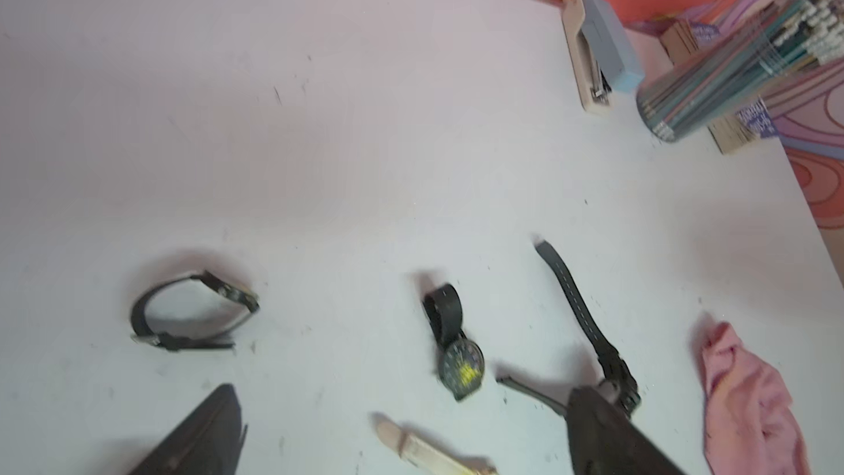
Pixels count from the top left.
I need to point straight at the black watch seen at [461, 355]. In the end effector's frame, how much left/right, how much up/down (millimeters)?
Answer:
right 50 mm and down 164 mm
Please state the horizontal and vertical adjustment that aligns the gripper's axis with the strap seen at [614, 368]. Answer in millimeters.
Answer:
right 188 mm and down 195 mm
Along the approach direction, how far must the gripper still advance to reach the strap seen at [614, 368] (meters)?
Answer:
0.17 m
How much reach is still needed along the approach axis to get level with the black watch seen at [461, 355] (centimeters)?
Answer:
16 cm
